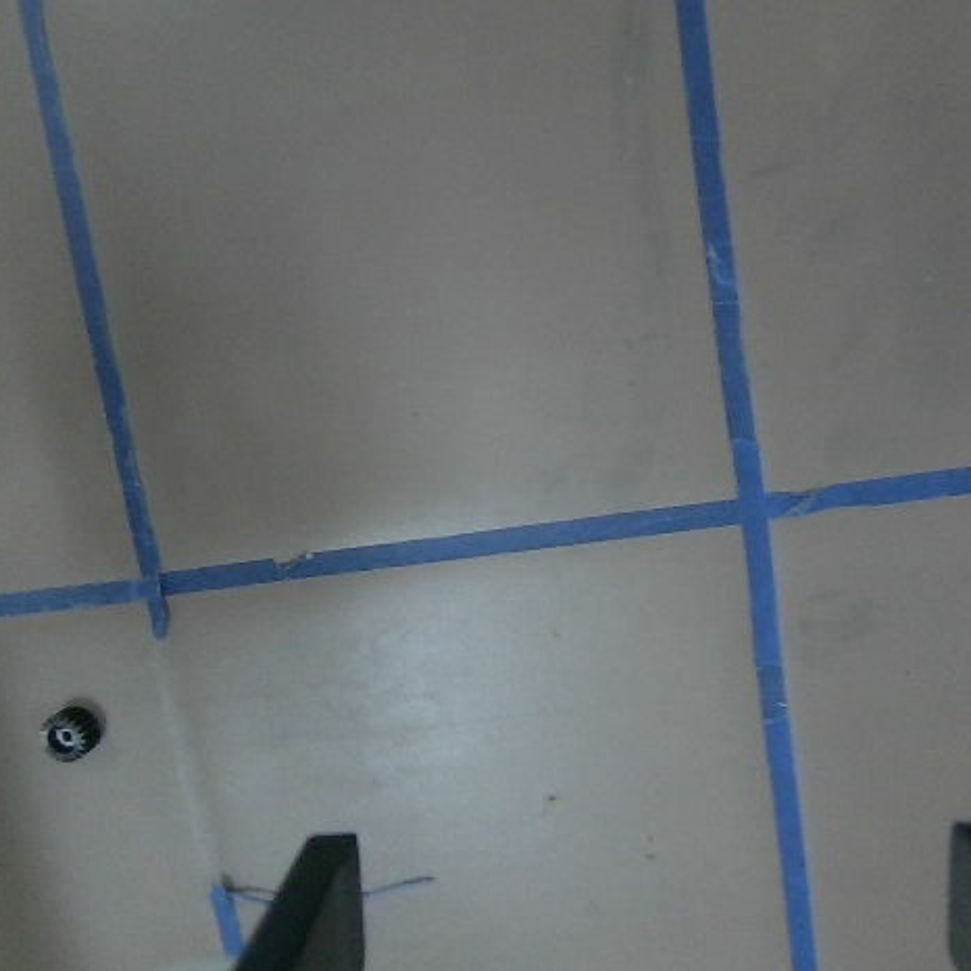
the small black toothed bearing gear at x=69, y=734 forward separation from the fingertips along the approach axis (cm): 24.7
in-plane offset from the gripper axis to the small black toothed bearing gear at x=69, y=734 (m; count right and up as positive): (-0.230, -0.070)
